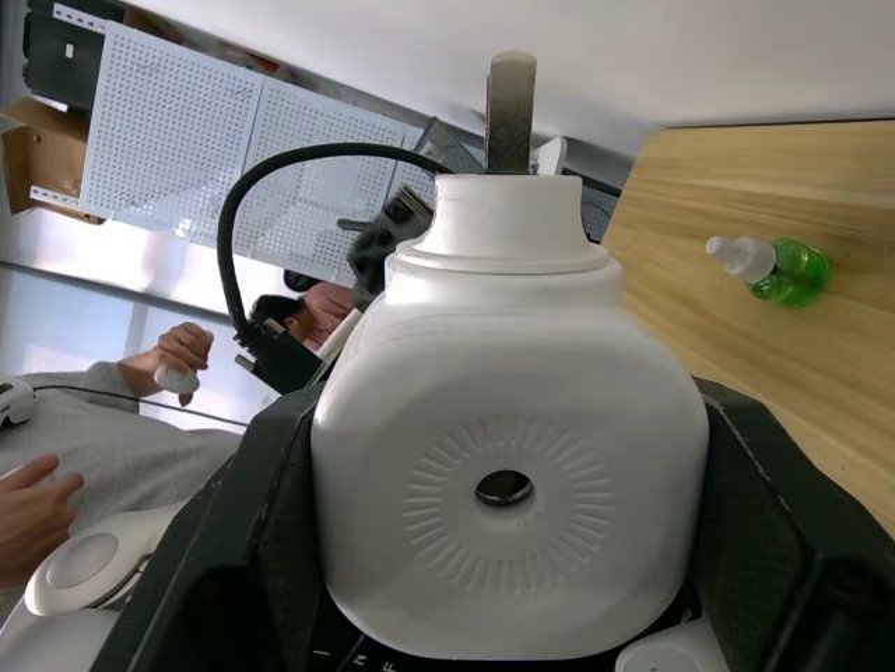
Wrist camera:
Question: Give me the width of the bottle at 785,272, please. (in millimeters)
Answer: 39

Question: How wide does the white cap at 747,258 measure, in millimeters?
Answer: 25

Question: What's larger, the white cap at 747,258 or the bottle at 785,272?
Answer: bottle

